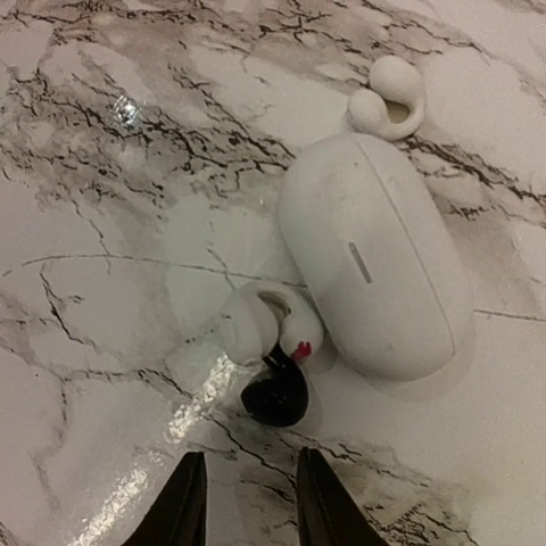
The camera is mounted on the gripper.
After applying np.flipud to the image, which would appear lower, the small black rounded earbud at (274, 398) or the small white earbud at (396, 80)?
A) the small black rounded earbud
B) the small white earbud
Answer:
B
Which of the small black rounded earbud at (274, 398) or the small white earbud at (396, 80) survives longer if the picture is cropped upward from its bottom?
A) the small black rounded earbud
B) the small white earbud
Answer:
B
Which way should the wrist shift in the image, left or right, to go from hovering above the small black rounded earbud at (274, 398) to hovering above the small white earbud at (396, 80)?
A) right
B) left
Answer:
A
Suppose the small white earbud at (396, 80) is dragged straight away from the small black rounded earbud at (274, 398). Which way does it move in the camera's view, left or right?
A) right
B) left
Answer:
A
